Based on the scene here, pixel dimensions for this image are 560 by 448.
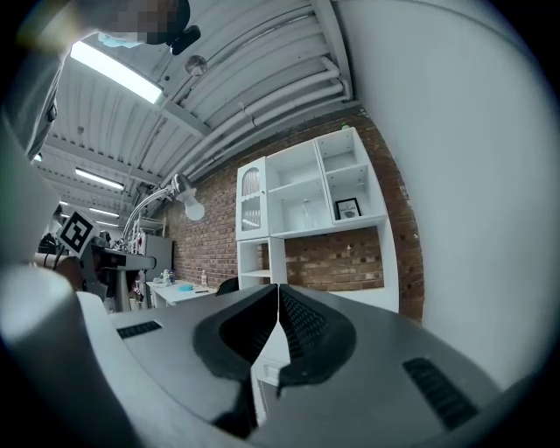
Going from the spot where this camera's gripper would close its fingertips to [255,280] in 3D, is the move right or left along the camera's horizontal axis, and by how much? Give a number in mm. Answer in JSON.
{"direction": "left", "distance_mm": 208}

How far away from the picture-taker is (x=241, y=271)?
91.6 cm

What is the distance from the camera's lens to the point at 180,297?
0.993 m

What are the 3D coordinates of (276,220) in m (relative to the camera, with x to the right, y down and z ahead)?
(-0.032, -0.008, 0.991)

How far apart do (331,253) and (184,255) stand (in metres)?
2.227

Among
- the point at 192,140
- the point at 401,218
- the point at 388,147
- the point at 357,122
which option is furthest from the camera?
the point at 192,140

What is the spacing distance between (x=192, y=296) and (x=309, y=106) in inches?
88.70

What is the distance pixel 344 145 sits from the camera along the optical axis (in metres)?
0.854

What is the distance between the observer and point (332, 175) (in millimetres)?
752

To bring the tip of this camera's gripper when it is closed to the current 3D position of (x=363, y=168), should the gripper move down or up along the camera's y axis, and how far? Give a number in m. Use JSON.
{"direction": "up", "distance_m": 0.369}

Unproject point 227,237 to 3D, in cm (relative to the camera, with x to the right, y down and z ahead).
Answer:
(-61.5, 17.9, 146.0)

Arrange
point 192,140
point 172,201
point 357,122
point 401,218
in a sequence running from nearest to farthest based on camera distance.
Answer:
point 401,218 → point 357,122 → point 192,140 → point 172,201

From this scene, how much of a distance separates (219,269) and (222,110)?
79.78 inches

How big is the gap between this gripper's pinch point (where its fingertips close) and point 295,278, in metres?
1.021

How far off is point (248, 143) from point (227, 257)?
1464 millimetres

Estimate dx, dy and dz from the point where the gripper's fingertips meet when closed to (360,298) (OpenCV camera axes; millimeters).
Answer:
(509, 437, 594)

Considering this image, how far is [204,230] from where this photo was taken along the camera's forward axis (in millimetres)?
1707

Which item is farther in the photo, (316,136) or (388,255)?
(316,136)

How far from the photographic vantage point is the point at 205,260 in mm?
1590

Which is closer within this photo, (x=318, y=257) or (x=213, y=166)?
(x=318, y=257)

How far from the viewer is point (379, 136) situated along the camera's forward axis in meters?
0.897

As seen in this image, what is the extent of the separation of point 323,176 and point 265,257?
2.789 feet

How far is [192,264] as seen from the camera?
67.64 inches

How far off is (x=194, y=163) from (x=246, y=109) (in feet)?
3.914

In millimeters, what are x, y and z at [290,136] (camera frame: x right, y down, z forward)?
(109, -963, 1327)

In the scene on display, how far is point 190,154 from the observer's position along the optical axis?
1517 millimetres

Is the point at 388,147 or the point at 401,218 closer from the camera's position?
the point at 401,218
